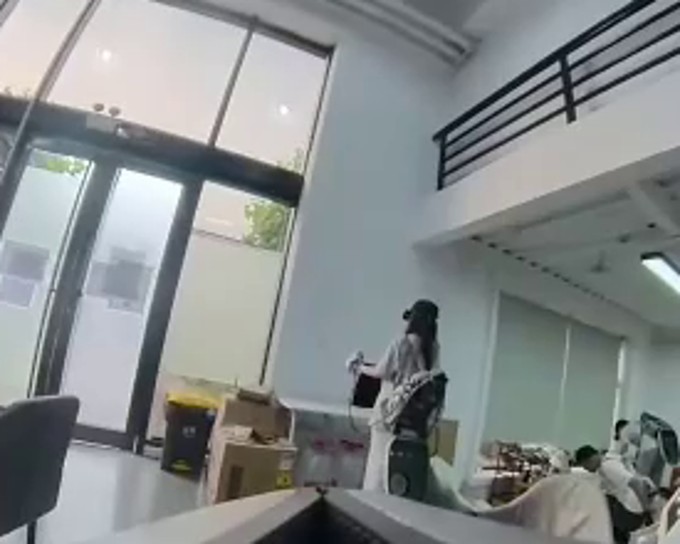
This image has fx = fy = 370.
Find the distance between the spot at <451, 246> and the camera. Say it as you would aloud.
Thirteen feet.
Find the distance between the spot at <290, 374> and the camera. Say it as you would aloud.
Ten feet.
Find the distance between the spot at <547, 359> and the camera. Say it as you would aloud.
Fourteen feet.
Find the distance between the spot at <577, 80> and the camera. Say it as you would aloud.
Eight feet.
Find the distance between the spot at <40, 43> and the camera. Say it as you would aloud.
Nine feet.
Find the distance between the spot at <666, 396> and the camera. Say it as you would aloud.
Sixteen feet.
